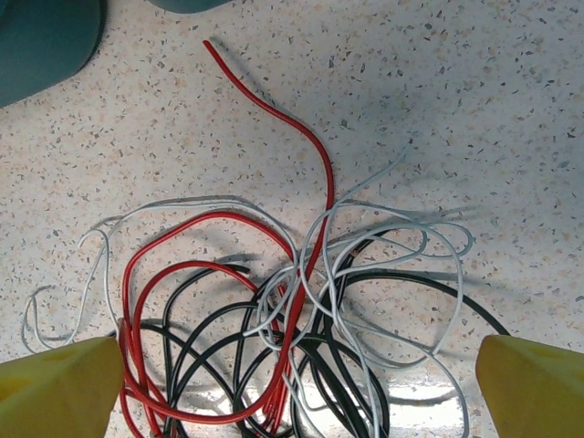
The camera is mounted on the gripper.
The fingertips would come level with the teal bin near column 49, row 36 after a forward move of 13 centimetres.
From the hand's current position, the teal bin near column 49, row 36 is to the left.
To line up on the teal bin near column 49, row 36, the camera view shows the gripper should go up.
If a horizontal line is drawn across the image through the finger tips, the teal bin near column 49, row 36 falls above it.
